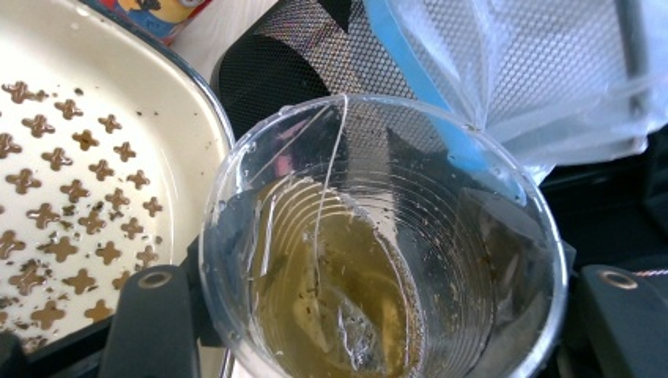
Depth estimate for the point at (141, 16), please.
225 millimeters

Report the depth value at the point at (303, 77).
239 millimeters

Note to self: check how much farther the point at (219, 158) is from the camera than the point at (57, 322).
33 millimeters

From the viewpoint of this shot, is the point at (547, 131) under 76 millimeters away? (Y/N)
N

